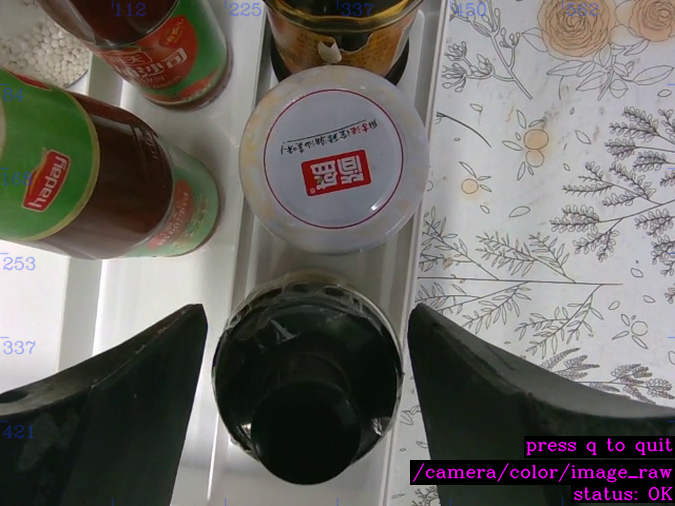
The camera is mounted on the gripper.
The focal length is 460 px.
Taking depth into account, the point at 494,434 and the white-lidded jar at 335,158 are nine centimetres apart.
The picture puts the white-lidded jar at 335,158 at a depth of fourteen centimetres.
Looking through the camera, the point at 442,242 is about twenty-five centimetres away.
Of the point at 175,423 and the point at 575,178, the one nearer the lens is the point at 175,423.
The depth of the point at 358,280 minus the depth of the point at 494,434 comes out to sixteen centimetres.
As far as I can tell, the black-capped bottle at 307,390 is ten centimetres from the camera.
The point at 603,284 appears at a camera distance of twenty-five centimetres.
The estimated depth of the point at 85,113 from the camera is eleven centimetres.
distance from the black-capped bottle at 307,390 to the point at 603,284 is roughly twenty-one centimetres
